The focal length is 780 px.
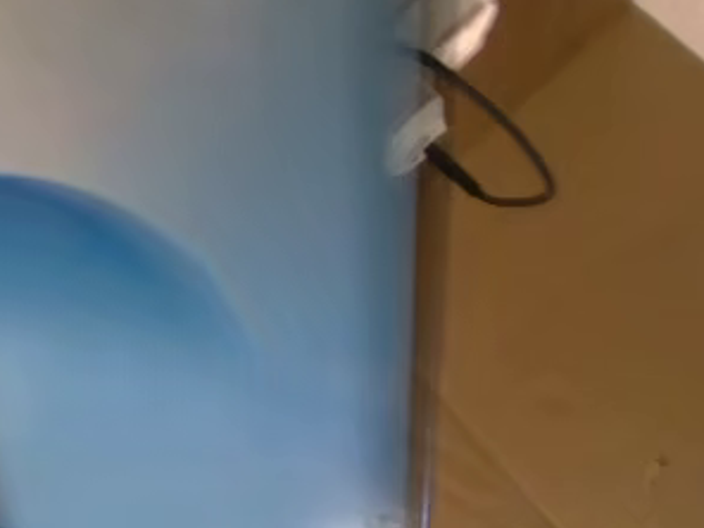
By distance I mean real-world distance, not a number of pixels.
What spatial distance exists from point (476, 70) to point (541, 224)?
0.248 m

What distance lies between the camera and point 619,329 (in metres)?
0.814

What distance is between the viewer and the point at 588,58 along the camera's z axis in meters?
0.866

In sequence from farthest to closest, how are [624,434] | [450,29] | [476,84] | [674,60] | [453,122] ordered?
[674,60] > [624,434] > [453,122] > [476,84] > [450,29]

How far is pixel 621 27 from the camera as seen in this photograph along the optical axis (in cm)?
86.4

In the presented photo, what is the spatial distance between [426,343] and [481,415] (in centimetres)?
9.1

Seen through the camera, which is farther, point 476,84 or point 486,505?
point 486,505

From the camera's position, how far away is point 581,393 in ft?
2.655

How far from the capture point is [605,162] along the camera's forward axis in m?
0.847

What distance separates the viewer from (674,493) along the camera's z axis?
783 millimetres

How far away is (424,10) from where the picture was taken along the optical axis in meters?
0.441

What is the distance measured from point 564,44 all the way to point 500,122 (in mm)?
100

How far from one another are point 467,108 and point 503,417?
1.019ft

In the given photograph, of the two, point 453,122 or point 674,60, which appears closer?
point 453,122

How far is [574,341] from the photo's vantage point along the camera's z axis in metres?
0.818

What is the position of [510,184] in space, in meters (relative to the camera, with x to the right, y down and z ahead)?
(0.158, -0.081, 0.854)

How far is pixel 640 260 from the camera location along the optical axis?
82.3 centimetres

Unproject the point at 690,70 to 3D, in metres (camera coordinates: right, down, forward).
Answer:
(0.327, -0.189, 0.853)

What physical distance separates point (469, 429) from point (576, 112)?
0.343m

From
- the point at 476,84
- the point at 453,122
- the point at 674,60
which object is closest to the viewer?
the point at 476,84

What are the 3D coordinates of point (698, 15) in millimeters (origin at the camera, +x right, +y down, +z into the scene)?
(310, -226, 797)

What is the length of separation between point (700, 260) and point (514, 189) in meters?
0.185
